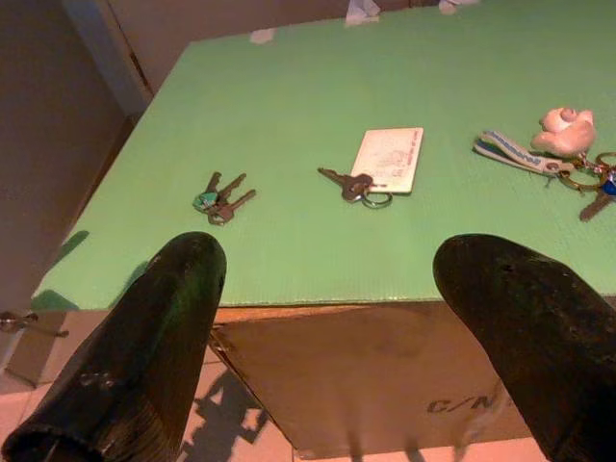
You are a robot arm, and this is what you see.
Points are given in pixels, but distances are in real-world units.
Any idea how far pixel [309, 369] is from pixel [583, 184]?
Answer:
0.249 meters.
Estimate the distance between the camera and pixel [278, 157].
Answer:
0.340 meters.
So how far is pixel [278, 157] from pixel [236, 295]?
Answer:
0.140 meters.
which one closer to camera, pixel [308, 221] or pixel [270, 99]?
Answer:
Pixel [308, 221].
